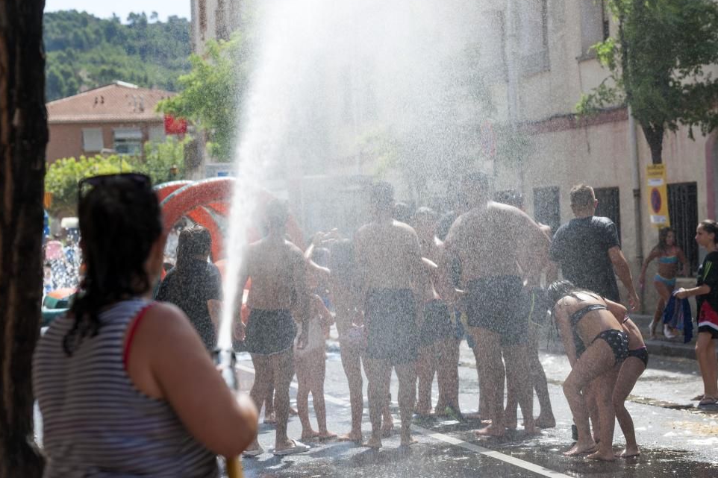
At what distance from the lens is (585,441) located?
7.88 metres

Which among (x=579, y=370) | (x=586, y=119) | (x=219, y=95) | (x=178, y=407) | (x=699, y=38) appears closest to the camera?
(x=178, y=407)

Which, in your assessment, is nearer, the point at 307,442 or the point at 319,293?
the point at 307,442

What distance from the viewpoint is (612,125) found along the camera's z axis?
2232 centimetres

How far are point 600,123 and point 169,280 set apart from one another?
52.9ft

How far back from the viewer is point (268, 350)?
27.7 feet

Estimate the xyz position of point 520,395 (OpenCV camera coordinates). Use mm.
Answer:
(1164, 1129, 8911)

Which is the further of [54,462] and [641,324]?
[641,324]

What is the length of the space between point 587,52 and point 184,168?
41.2m

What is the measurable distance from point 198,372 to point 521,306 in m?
6.61

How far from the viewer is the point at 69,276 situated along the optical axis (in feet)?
98.5

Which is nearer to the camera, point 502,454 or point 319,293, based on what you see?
point 502,454

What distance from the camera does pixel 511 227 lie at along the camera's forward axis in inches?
351

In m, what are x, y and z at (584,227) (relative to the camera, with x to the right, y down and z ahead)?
(1.55, -0.08, 8.50)

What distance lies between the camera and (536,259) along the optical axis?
30.2 ft

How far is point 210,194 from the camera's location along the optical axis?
1615 centimetres

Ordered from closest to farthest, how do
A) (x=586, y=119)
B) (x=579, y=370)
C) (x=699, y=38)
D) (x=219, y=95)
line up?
(x=579, y=370) < (x=699, y=38) < (x=586, y=119) < (x=219, y=95)

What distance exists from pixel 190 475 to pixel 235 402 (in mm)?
210

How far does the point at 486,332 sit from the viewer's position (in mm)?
8950

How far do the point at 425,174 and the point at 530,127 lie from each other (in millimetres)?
3334

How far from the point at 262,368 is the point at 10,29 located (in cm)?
453

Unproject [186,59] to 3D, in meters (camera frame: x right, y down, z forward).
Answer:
(-4.49, -4.67, 32.17)

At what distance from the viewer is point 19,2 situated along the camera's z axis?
433 centimetres
